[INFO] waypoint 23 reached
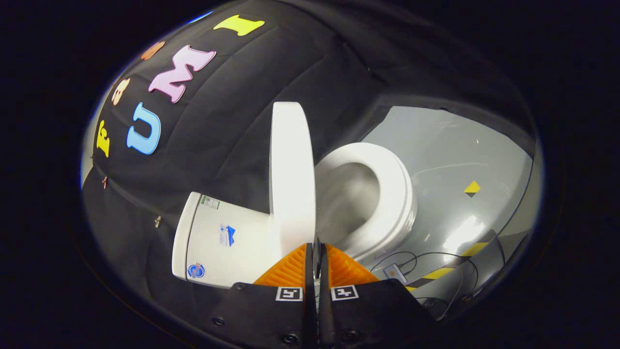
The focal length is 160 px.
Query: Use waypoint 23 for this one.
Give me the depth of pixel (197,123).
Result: around 584 millimetres
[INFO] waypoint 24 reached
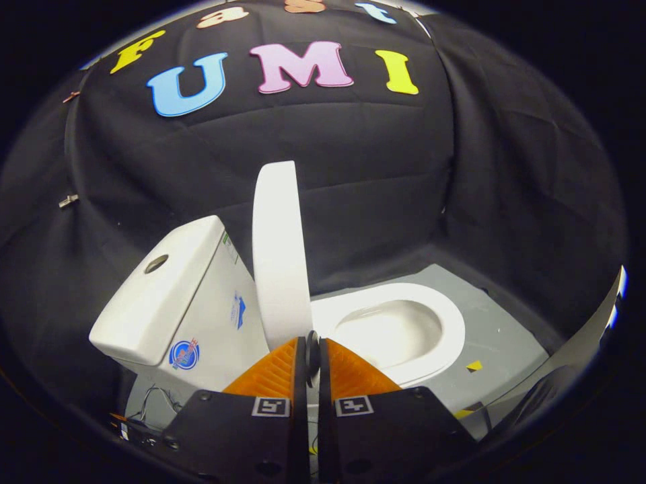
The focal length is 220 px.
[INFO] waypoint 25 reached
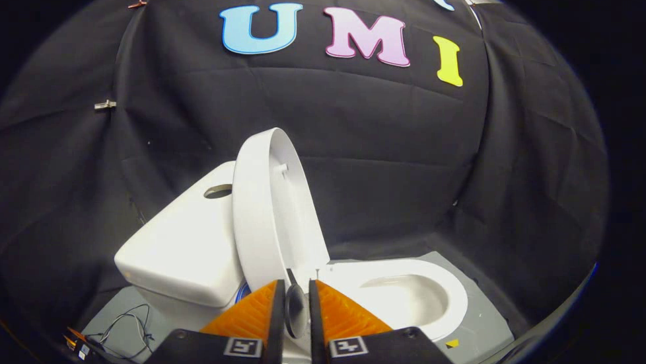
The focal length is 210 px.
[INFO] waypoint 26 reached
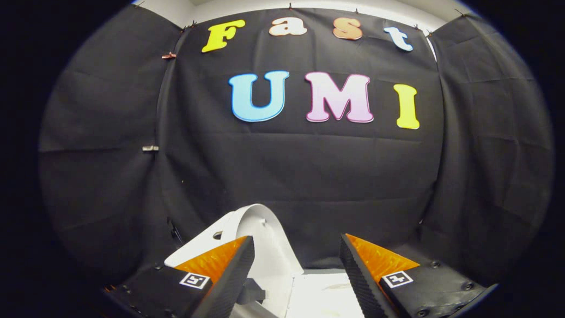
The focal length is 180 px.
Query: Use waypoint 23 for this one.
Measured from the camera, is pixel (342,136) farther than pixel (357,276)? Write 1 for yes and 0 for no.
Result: 1
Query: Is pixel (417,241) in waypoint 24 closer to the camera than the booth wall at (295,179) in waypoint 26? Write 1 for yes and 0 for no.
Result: 0
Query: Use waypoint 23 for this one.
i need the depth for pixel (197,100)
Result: around 510 millimetres
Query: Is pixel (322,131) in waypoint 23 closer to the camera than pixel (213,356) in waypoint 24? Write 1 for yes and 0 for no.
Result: 0
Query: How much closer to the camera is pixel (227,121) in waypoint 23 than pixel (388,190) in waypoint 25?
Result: 315 millimetres
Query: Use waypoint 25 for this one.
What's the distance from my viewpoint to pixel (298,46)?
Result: around 640 millimetres
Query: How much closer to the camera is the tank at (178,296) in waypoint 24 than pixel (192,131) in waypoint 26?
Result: 689 millimetres
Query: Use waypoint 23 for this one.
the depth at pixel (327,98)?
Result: around 822 millimetres
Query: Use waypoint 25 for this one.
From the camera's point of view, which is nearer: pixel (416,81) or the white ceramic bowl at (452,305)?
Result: the white ceramic bowl at (452,305)
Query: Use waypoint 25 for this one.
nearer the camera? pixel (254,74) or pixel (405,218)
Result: pixel (254,74)
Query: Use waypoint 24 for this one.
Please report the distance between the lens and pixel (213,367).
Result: around 220 millimetres
